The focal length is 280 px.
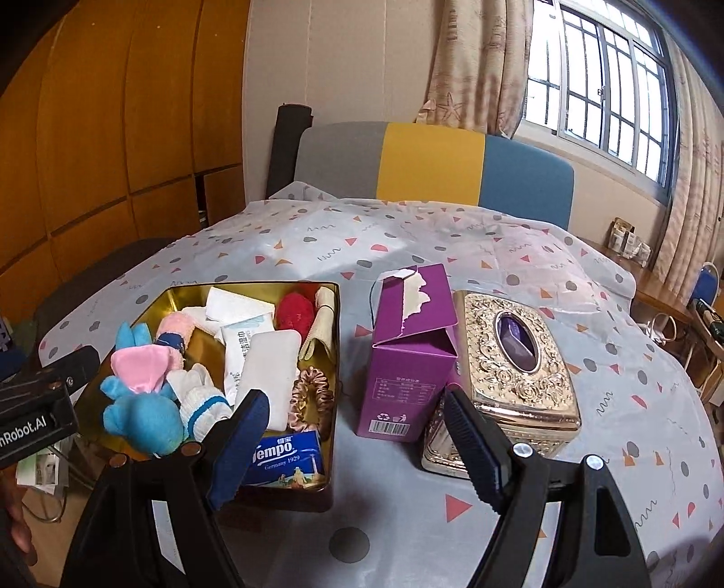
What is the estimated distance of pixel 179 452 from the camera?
6.4 cm

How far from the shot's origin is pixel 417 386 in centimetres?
19.5

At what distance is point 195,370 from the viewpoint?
0.841 feet

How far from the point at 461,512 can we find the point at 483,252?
1.973ft

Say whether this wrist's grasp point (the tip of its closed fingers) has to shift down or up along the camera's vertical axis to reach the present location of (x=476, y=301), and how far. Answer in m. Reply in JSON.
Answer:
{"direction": "up", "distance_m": 0.050}

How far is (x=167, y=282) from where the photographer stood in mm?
475

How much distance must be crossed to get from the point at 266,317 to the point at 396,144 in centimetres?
89.4

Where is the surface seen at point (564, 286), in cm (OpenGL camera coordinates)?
(44.4, 6.1, -46.5)

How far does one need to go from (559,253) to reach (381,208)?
23.31 inches

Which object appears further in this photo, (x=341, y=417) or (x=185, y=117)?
(x=185, y=117)

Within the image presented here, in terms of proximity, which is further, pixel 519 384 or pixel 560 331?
pixel 560 331

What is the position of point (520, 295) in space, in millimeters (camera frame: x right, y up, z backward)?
(330, 41, -487)

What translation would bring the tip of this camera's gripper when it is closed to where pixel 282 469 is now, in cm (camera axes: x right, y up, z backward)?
(-5.6, -7.9, -5.1)

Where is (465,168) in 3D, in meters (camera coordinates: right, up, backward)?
(0.394, 0.528, -0.836)

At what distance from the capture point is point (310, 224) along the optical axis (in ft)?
2.111

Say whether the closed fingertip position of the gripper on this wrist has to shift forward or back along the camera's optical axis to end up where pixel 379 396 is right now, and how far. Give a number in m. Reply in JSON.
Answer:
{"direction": "forward", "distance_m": 0.077}

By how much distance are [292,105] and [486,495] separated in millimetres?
1445

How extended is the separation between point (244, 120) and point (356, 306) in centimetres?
149.5

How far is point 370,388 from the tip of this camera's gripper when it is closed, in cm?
7.6

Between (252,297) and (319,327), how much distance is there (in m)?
0.139

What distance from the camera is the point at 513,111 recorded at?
746 mm

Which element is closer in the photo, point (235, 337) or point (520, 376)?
point (520, 376)

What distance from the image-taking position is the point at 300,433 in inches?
8.28

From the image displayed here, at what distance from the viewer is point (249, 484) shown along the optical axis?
6.57 inches

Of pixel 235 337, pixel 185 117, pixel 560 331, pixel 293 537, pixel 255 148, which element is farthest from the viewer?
pixel 255 148

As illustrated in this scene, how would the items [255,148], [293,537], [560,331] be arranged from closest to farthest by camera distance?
[293,537] < [560,331] < [255,148]

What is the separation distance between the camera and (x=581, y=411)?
258mm
